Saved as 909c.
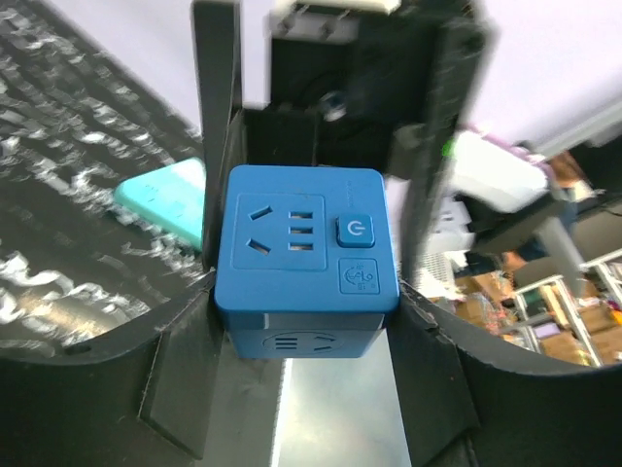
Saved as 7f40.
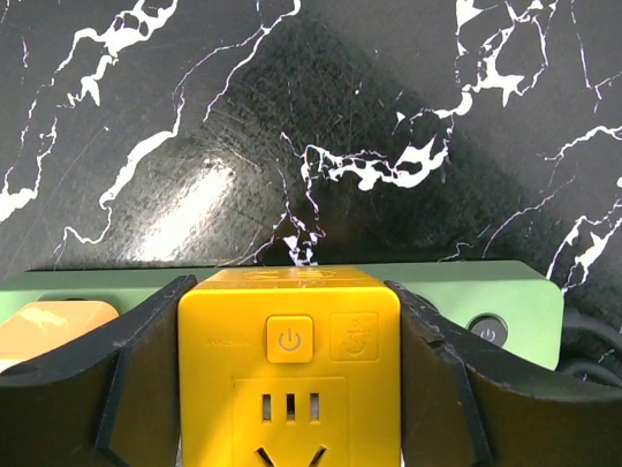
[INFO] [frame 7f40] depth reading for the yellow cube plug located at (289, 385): 0.11 metres
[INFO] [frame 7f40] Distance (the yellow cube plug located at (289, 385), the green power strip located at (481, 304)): 0.10 metres
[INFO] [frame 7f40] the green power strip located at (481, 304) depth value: 0.18 metres
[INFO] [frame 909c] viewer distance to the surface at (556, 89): 0.70 metres
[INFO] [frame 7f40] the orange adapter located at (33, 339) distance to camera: 0.15 metres
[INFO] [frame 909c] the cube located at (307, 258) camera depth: 0.12 metres
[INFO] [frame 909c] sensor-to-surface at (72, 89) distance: 0.52 metres
